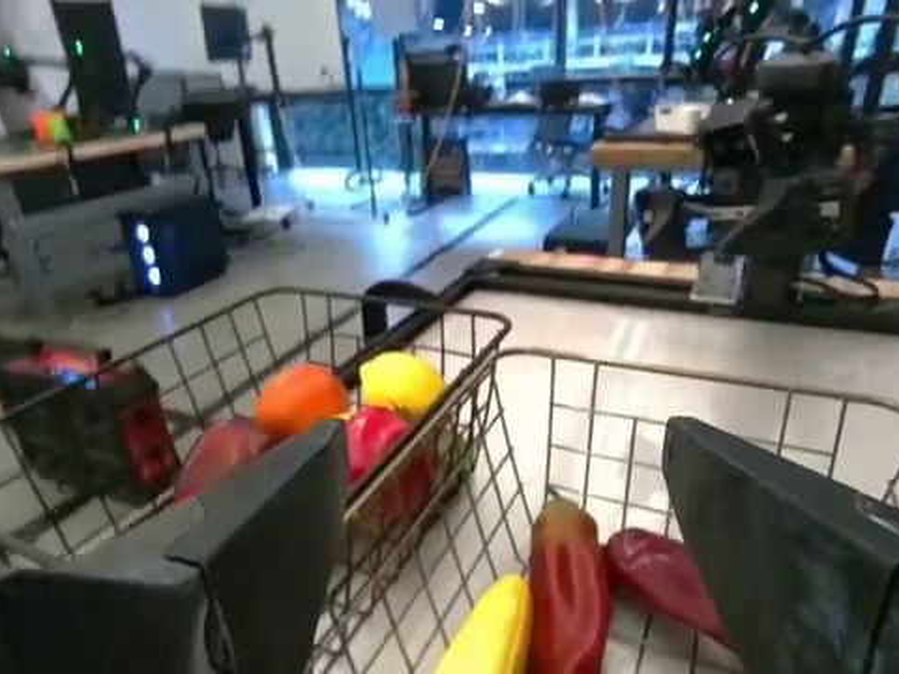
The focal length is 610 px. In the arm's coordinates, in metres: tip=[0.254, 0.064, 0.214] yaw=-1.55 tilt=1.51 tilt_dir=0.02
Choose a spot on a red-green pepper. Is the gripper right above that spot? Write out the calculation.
Red-green pepper: pixel (566, 571)
Going straight down, the gripper lands: below the image
Gap right in the image ≈ 0.047 m
Gap up in the image ≈ 0.158 m
Image right, in the arm's axes = (cos(yaw), sin(yaw)) = (cos(-1.55), sin(-1.55)) = (0.021, -1.000)
Image up, in the arm's axes = (-sin(yaw), cos(yaw)) = (1.000, 0.021)
Move = gap right × image right + gap up × image up = 0.047 × (0.021, -1.000) + 0.158 × (1.000, 0.021) = (0.159, -0.044) m
Goal = tip + move = (0.254, 0.064) + (0.159, -0.044) = (0.413, 0.020) m
Distance to move = √(0.159² + (-0.044)²) = 0.165 m
Lined up (within 0.02 m)? 0.165 ≥ 0.02, so no
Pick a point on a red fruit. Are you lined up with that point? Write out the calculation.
Red fruit: pixel (233, 440)
Going straight down, the gripper lands: below the image
Gap right in the image ≈ -0.160 m
Gap up in the image ≈ 0.252 m
Image right, in the arm's axes = (cos(yaw), sin(yaw)) = (cos(-1.55), sin(-1.55)) = (0.021, -1.000)
Image up, in the arm's axes = (-sin(yaw), cos(yaw)) = (1.000, 0.021)
Move = gap right × image right + gap up × image up = -0.160 × (0.021, -1.000) + 0.252 × (1.000, 0.021) = (0.249, 0.165) m
Goal = tip + move = (0.254, 0.064) + (0.249, 0.165) = (0.503, 0.229) m
Distance to move = √(0.249² + 0.165²) = 0.299 m
Lined up (within 0.02 m)? 0.299 ≥ 0.02, so no
